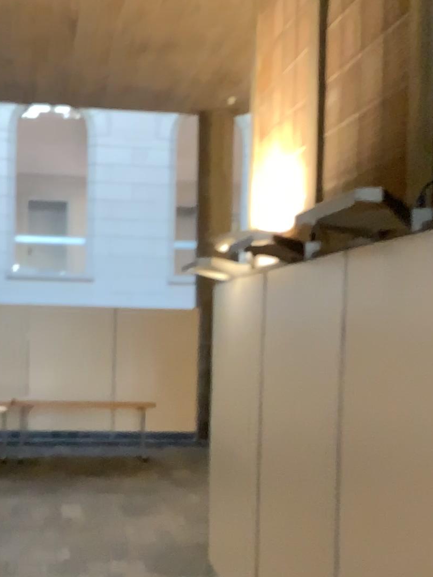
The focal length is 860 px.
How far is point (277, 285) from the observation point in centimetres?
410

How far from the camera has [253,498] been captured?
4.38 metres

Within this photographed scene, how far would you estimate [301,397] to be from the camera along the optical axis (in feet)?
12.0

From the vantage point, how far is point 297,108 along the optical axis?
475 cm

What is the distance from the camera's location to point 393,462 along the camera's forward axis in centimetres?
272

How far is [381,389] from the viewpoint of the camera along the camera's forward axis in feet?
9.32

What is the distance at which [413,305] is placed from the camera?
2.66 m

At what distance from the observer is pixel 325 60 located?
4.25 meters

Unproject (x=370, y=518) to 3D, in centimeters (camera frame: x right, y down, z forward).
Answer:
(51, 76, 287)

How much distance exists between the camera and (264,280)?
4.33m
